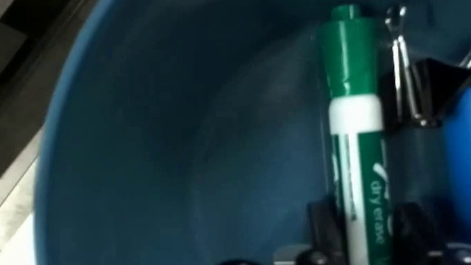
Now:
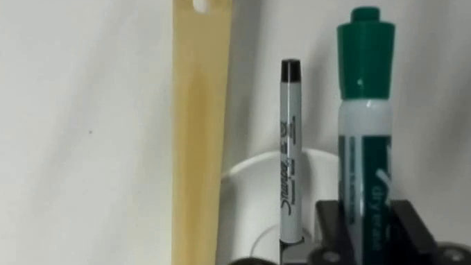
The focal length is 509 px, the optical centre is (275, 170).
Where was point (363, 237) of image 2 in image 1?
moved
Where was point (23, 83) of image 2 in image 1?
out of view
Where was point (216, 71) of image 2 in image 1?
out of view
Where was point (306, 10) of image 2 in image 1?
out of view
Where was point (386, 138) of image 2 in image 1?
moved
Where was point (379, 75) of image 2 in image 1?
moved
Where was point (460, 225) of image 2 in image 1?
out of view
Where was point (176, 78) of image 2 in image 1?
out of view
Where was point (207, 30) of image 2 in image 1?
out of view
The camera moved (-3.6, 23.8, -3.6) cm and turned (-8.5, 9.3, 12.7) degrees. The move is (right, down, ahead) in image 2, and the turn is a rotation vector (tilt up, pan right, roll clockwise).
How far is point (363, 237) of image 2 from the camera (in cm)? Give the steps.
Match in image 1: it moved, so can't triangulate
Depth ≈ 15.7 cm
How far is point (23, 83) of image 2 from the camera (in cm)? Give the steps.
Match in image 1: out of view, so can't triangulate
Depth ≈ 22.3 cm
